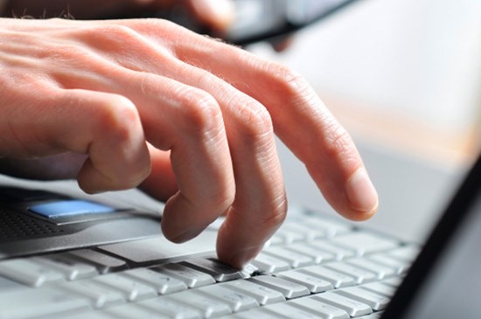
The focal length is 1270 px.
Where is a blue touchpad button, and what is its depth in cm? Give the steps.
Pixel: (70, 208)
Opposite edges: (30, 210), (114, 208)
Size in the image = √((114 − 30)² + (210 − 208)²) = 84 px
Physical size ≈ 3.0 cm
Distance from the camera = focal length × physical size / size in the image = 1270 × 3.0 / 84 = 45.4 cm
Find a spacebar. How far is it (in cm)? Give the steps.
Pixel: (162, 248)
Opposite edges: (99, 248), (214, 244)
Size in the image = √((214 − 99)² + (248 − 244)²) = 115 px
Physical size ≈ 3.9 cm
Distance from the camera = focal length × physical size / size in the image = 1270 × 3.9 / 115 = 43.1 cm
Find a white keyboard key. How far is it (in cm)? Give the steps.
Pixel: (365, 243)
Opposite edges: (331, 240), (398, 245)
Size in the image = √((398 − 331)² + (245 − 240)²) = 67 px
Physical size ≈ 2.7 cm
Distance from the camera = focal length × physical size / size in the image = 1270 × 2.7 / 67 = 51.2 cm
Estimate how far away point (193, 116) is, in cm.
40.8
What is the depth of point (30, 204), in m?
0.453
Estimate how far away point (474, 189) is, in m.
0.321
